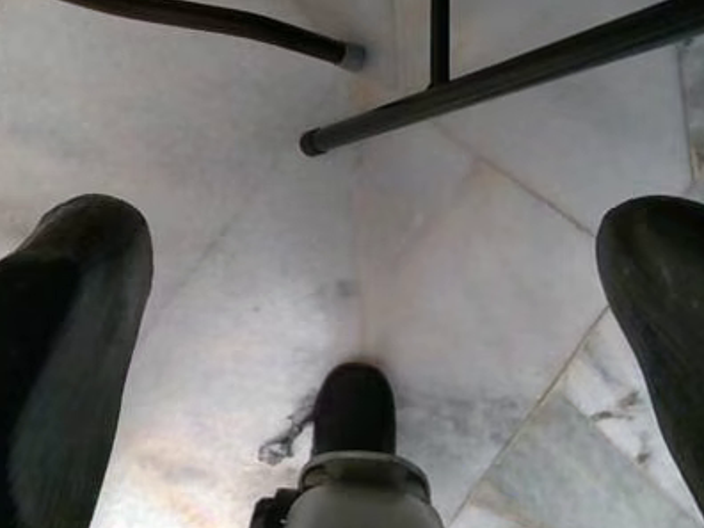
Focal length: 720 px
The real-world distance between the spot at (x=470, y=514) and the spot at (x=669, y=400) is approximately 60.4 cm.
Comparing the spot at (x=669, y=400) and the spot at (x=214, y=112), the smaller distance from the camera belongs to the spot at (x=669, y=400).
Out of the spot at (x=402, y=25) and the spot at (x=95, y=459), the one further from the camera is the spot at (x=402, y=25).
Along the camera's viewing axis, the spot at (x=406, y=253) is 65.8 cm out.
The straight-line distance between the spot at (x=356, y=146) and the spot at (x=95, y=459) is 59.6 cm.
Relative to the camera, the spot at (x=356, y=146) sits at a depth of 66.0 cm.
